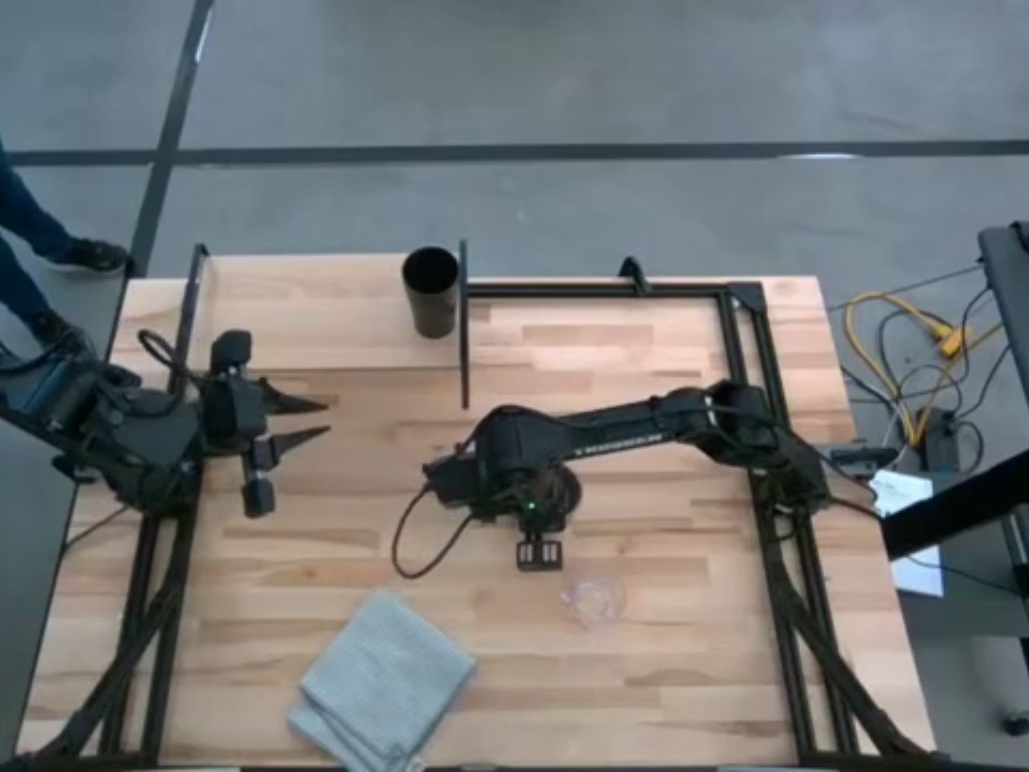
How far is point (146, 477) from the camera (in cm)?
89.8
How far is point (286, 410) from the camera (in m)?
0.717
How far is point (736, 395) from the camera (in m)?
0.719
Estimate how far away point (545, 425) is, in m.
0.707
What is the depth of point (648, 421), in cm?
68.3
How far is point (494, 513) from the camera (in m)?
0.840
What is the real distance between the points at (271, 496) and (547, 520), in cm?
35.7
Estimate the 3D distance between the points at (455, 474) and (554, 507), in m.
0.146
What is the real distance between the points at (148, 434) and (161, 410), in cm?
2.2
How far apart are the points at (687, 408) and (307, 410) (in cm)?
38.9
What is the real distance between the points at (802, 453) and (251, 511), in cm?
68.5
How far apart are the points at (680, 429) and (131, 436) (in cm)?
49.7
